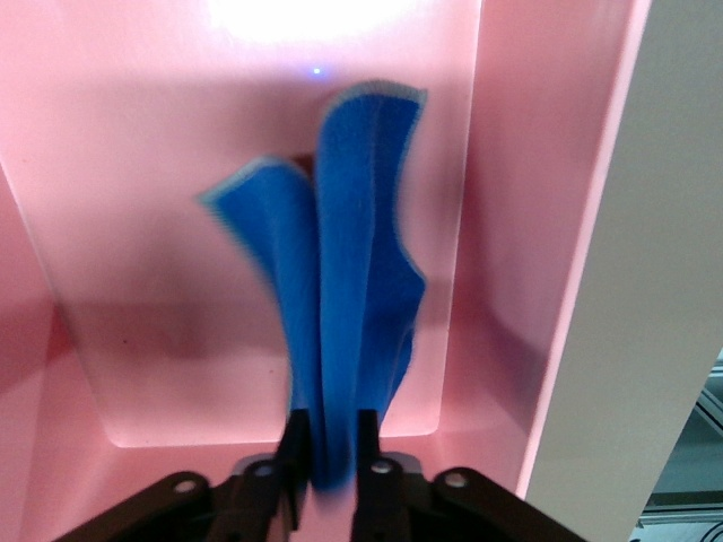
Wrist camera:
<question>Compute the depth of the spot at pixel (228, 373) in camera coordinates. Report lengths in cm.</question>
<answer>The depth is 26.2cm.</answer>
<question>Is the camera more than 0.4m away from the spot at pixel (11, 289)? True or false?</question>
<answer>false</answer>
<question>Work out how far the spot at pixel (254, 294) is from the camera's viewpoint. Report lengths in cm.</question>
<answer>It's roughly 23.7cm from the lens.</answer>
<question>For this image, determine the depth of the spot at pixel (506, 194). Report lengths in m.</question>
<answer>Looks like 0.172m.</answer>
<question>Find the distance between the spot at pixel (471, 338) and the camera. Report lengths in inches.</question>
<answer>8.7in from the camera.</answer>
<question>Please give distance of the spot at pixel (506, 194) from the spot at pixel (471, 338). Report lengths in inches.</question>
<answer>Around 3.1in.</answer>
